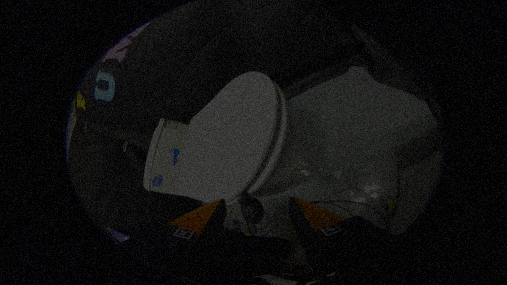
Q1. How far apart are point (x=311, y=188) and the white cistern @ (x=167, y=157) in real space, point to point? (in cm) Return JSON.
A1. {"estimate_cm": 62.4}

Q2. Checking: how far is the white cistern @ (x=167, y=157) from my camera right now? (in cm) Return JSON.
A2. {"estimate_cm": 45.6}

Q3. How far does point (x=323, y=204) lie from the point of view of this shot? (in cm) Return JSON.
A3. {"estimate_cm": 40.1}

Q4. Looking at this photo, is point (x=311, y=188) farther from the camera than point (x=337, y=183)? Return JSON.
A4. {"estimate": true}

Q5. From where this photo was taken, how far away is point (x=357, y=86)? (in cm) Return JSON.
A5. {"estimate_cm": 35.5}

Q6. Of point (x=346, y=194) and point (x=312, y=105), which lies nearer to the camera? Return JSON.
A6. {"estimate": "point (x=346, y=194)"}

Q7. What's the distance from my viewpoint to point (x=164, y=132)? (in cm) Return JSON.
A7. {"estimate_cm": 47.6}

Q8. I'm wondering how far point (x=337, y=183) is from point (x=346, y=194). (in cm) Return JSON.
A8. {"estimate_cm": 6.4}

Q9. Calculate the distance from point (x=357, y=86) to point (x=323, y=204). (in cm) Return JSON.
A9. {"estimate_cm": 56.4}

